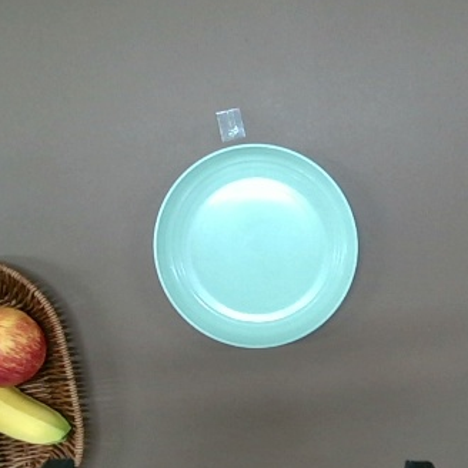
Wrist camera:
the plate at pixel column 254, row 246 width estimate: 7.7 inches
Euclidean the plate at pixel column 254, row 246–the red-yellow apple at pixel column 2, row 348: 9.9 inches
